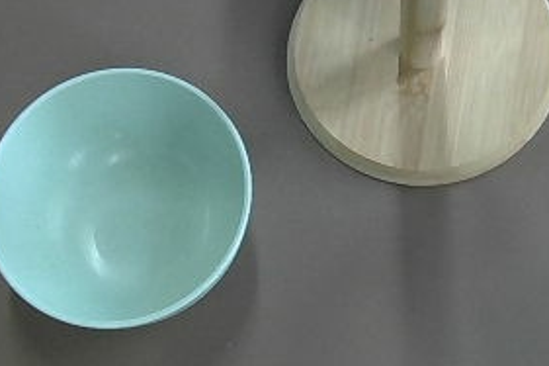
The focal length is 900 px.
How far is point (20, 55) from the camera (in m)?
0.533
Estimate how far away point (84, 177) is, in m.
0.488
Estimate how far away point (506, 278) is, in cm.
47.4
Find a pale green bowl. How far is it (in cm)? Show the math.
Location: (120, 177)
Endpoints: (117, 69), (117, 327)
Span in pixels = 327 - 69 = 258 px
Actual span ≈ 13.1 cm
Distance = focal length × actual span / span in pixels = 900 × 13.1 / 258 = 45.7 cm
